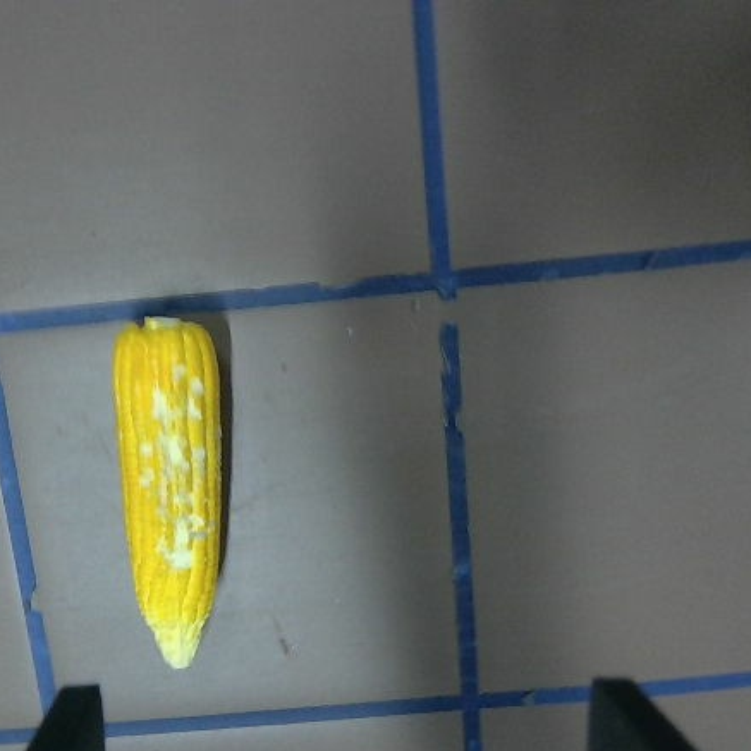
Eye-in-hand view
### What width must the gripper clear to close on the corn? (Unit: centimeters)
roughly 4.6 centimeters

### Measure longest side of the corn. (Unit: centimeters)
roughly 18.4 centimeters

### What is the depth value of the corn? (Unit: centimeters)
roughly 36.7 centimeters

